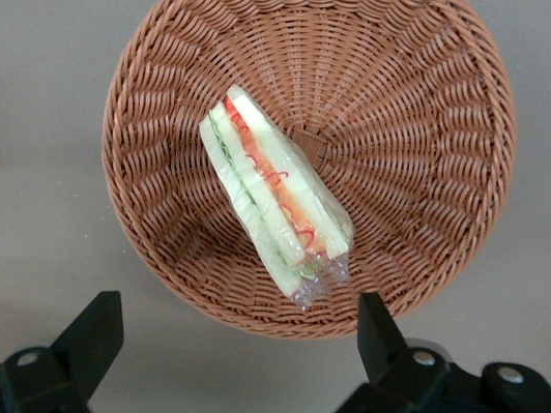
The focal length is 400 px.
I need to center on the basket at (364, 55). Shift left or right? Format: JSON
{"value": "right"}
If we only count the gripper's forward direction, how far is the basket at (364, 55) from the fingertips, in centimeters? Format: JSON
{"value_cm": 16.0}
